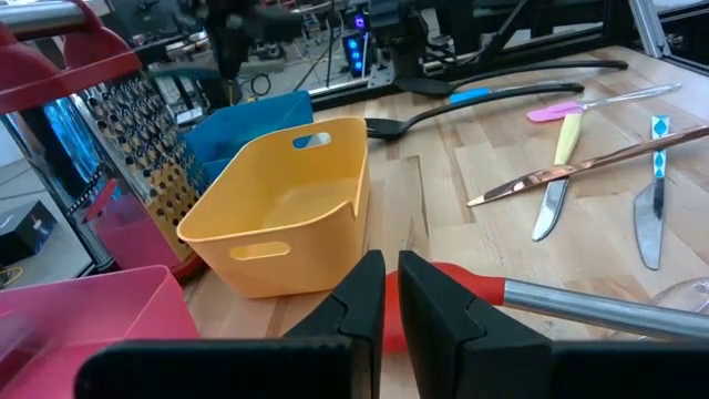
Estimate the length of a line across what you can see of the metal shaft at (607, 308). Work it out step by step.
True span ≈ 1.5 cm
Edge pixels: (604, 326), (609, 298)
Span in the image = √((609 - 604)² + (326 - 298)²) = 28 px
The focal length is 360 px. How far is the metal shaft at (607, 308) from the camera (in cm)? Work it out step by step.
Distance from the camera = focal length · true span / span in the image = 360 · 1.5 / 28 = 19.3 cm
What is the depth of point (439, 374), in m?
0.070
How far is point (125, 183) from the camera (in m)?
0.314
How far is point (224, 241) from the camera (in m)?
0.264
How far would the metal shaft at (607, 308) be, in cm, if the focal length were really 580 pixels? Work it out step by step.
Distance from the camera = focal length · true span / span in the image = 580 · 1.5 / 28 = 31.1 cm
